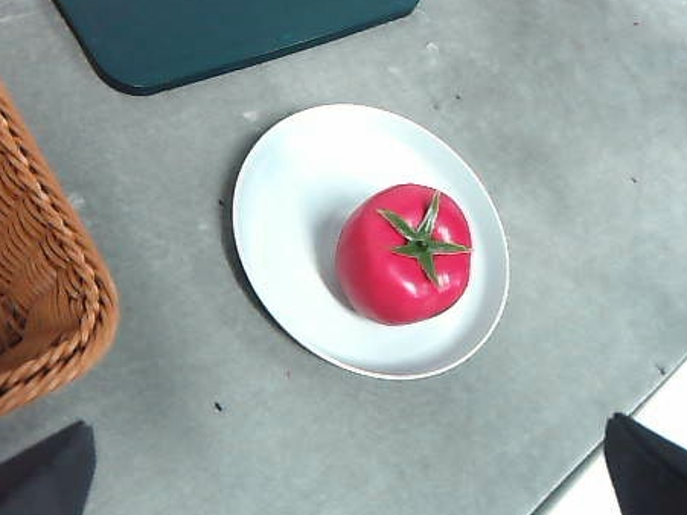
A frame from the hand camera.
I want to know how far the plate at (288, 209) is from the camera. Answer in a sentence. The plate at (288, 209) sits about 43.1cm away.
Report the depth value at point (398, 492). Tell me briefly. Estimated at 38.6cm.
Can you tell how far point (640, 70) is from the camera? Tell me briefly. 63.9cm from the camera.
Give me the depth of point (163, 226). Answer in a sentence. The depth is 39.8cm.
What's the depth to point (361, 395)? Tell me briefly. Somewhere near 40.2cm.
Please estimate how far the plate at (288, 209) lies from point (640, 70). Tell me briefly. Around 39.7cm, point to point.
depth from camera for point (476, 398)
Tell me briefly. Maybe 43.0cm.
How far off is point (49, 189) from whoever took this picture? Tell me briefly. Roughly 31.3cm.
